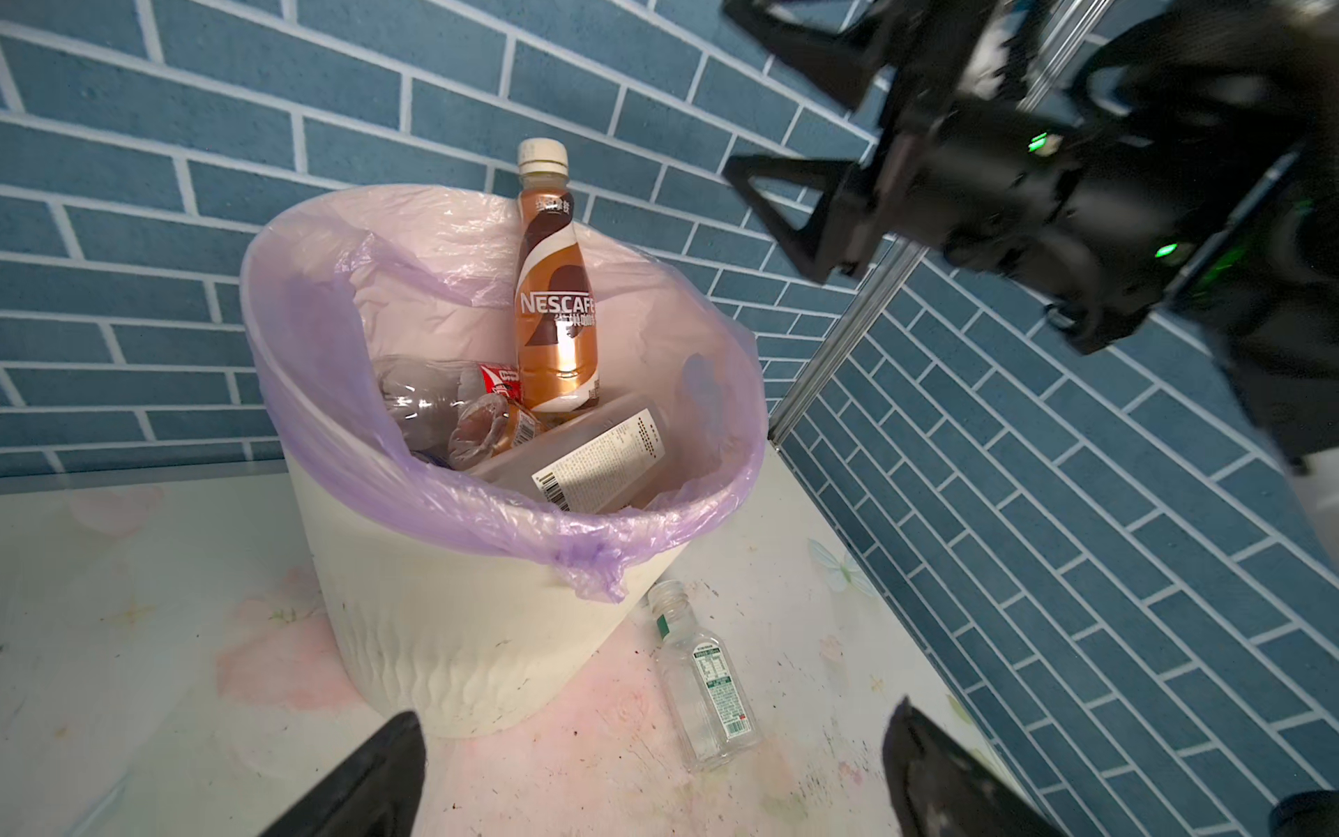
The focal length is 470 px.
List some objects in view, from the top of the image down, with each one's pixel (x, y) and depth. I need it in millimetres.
purple plastic bag: [337, 282]; 229 mm
brown Nescafe bottle: [555, 314]; 296 mm
translucent plastic container: [613, 456]; 281 mm
white trash bin: [460, 601]; 204 mm
clear glass bottle: [715, 718]; 405 mm

